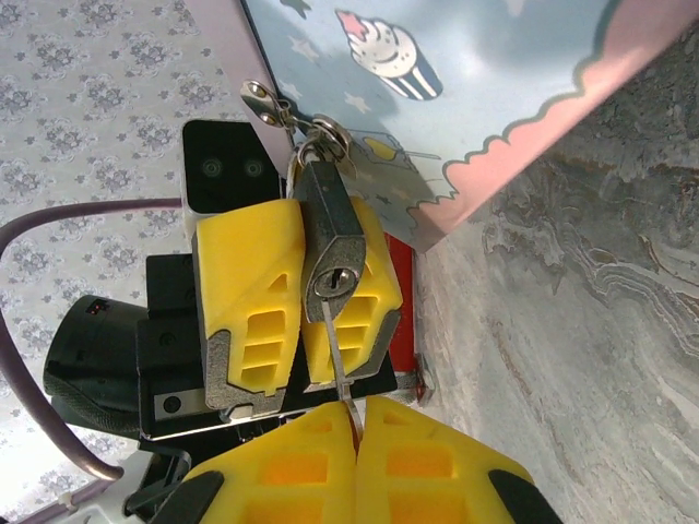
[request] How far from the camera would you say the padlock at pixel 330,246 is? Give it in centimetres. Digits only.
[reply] 9.4
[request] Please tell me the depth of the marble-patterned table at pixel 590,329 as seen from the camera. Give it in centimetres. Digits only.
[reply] 18.4
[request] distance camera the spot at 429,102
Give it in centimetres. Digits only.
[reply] 7.0
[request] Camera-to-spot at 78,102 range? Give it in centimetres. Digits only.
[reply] 61.0
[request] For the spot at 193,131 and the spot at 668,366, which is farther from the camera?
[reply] spot at 193,131
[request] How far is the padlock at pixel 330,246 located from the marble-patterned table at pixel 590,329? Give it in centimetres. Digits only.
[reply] 14.5
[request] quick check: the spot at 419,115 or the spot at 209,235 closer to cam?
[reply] spot at 419,115
